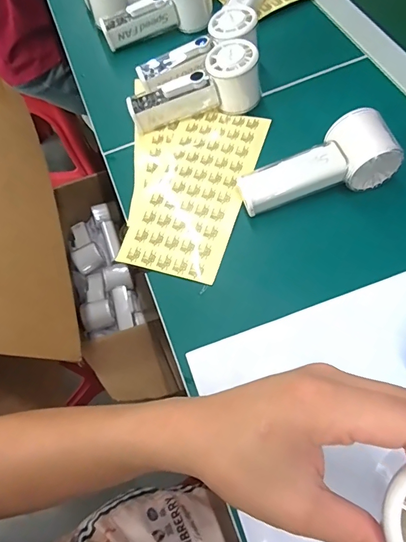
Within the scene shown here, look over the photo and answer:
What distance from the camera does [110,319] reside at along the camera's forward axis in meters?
0.80

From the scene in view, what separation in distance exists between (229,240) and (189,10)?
367 millimetres

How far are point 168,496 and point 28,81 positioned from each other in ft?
3.18

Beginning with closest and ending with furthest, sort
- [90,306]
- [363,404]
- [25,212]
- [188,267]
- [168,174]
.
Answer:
[363,404] < [188,267] < [168,174] < [25,212] < [90,306]

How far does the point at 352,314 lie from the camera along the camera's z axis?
1.128ft

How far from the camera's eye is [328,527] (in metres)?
0.17

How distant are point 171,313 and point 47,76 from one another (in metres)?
0.86

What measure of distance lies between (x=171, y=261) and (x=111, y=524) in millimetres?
322

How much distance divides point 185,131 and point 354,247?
0.24 metres

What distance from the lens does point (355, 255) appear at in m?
0.37

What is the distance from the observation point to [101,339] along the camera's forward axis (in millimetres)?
699

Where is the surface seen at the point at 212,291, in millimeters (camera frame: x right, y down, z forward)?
(9, 20, 371)

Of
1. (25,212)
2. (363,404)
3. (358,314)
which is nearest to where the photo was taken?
(363,404)

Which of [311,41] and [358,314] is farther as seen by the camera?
[311,41]

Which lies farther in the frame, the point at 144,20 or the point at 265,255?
the point at 144,20

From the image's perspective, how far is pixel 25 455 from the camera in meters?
0.25

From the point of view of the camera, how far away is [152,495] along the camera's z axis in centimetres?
50.3

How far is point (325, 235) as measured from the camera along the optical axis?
0.38 metres

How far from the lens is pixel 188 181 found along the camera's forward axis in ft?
1.40

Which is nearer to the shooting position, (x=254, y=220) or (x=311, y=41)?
(x=254, y=220)

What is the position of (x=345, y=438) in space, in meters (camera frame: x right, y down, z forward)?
(0.056, 0.065, 0.154)

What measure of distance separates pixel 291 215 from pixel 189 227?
0.340ft

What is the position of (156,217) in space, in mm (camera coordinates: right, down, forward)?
(-49, -56, 413)
